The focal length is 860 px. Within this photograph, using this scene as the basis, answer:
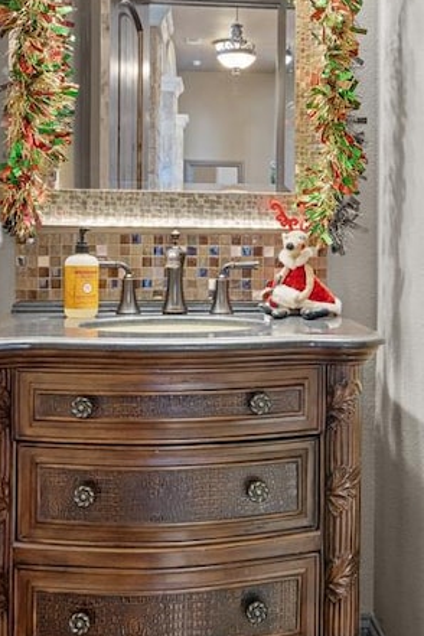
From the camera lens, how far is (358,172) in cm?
212

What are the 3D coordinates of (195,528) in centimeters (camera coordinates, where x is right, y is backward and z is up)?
(-3, -164, -38)

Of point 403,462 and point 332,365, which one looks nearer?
point 332,365

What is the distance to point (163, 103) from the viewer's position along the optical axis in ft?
7.09

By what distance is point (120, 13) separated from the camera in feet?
6.96

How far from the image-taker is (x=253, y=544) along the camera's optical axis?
5.48 ft

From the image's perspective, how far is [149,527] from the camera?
1.63 metres

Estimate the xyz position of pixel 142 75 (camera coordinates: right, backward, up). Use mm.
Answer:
(-179, -2144, 616)

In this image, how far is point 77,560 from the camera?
5.43 feet

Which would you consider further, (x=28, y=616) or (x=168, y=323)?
(x=168, y=323)

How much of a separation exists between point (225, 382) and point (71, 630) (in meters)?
0.53

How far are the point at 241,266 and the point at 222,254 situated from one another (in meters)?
0.11

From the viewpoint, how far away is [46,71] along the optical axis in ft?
6.73

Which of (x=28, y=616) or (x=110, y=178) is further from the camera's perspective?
(x=110, y=178)

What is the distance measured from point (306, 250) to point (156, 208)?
1.36 ft

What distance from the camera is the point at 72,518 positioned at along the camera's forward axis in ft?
5.43

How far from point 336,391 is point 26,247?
2.96 feet

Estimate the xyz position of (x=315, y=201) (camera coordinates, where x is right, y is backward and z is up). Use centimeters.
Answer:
(26, -213, 29)

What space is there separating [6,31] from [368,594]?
170cm

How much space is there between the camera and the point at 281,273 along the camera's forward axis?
204 cm

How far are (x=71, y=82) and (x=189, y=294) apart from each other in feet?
1.98
